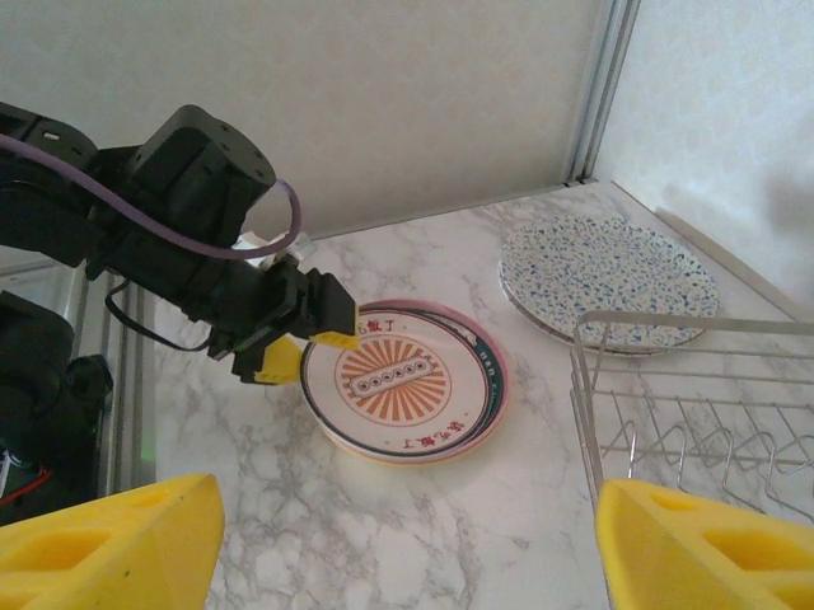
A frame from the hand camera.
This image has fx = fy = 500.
<question>On the screen, to get to the small sunburst plate near (397, 383), which vertical direction does the mosaic plate near (609, 278) need to take?</question>
<answer>down</answer>
<question>Quick one: in the image, is the small sunburst plate near (397, 383) right of the mosaic plate near (609, 278) or left of it?</question>
<answer>left</answer>
<question>Is the pink plate near (499, 383) too wide to go between the gripper's fingers at their full opening of 30 cm?</question>
<answer>nope</answer>
